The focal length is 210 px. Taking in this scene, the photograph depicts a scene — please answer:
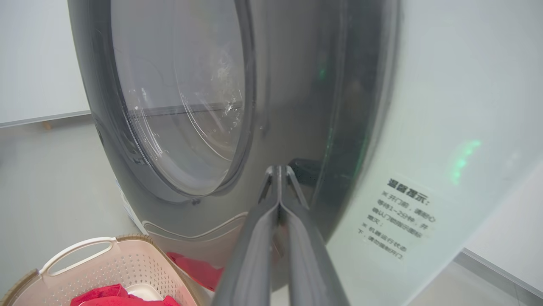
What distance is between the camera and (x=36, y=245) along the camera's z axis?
0.469 metres

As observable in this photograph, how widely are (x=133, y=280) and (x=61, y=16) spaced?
2.902 ft

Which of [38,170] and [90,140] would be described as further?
[90,140]

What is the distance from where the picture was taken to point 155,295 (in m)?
0.402

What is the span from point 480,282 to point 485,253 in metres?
0.110

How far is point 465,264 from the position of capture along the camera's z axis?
0.693 metres

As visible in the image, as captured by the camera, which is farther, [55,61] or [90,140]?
[90,140]

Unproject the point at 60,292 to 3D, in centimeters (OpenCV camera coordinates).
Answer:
(-34.6, 20.3, 32.5)

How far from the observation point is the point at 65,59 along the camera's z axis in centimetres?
70.3

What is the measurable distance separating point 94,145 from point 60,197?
0.351m

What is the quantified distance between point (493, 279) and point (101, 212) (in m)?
1.265

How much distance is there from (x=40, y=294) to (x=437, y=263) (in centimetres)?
50.4

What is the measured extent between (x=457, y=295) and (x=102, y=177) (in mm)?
1210

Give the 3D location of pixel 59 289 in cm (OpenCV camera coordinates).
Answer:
(-34.5, 19.7, 32.3)

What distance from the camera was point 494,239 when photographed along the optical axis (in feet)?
1.943

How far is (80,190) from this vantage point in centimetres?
65.4

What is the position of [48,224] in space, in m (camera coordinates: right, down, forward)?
(-0.581, 0.145, 0.524)

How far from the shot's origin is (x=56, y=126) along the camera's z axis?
922 mm

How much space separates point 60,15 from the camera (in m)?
0.647

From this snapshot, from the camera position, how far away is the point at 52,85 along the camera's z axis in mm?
708
